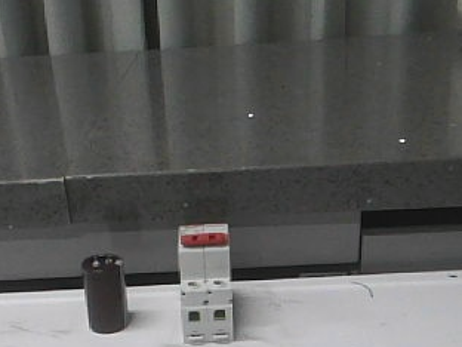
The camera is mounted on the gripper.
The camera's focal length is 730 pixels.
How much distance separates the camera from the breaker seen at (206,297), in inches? Depth: 19.3in.
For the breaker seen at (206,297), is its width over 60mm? no
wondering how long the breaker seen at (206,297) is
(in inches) It measures roughly 3.2in.
